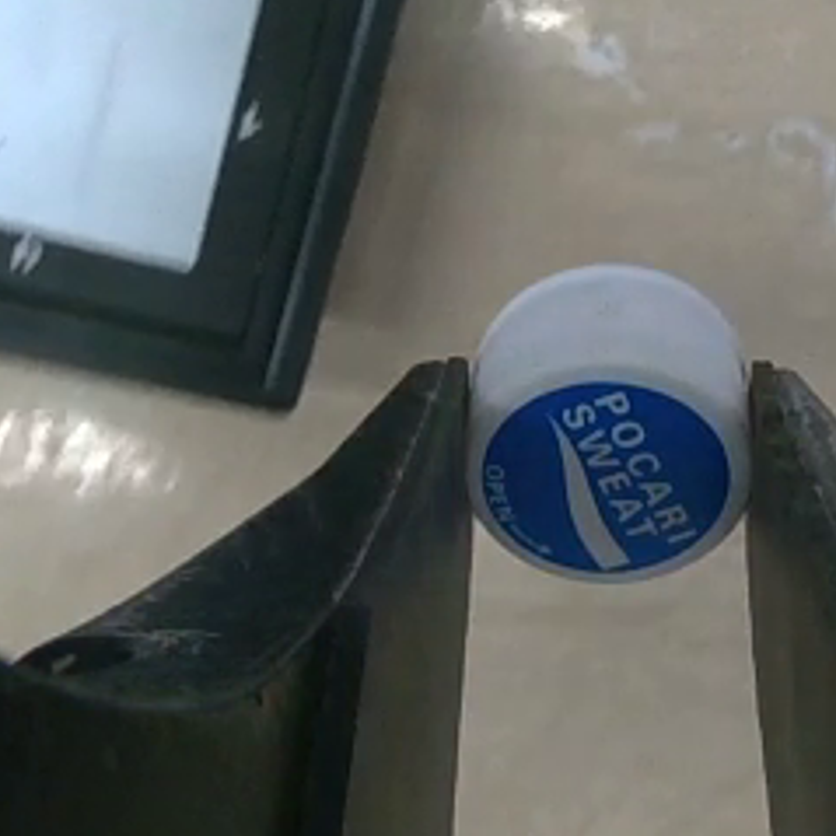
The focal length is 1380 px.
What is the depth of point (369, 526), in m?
0.10
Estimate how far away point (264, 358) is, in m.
0.16
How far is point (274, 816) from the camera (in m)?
0.05
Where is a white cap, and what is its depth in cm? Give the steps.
Pixel: (610, 466)
Endpoints: (608, 267), (608, 578)
Size in pixels = 578 - 267 = 311 px
True size ≈ 3.4 cm
Depth = focal length * true size / size in pixels = 1380 * 3.4 / 311 = 15.1 cm
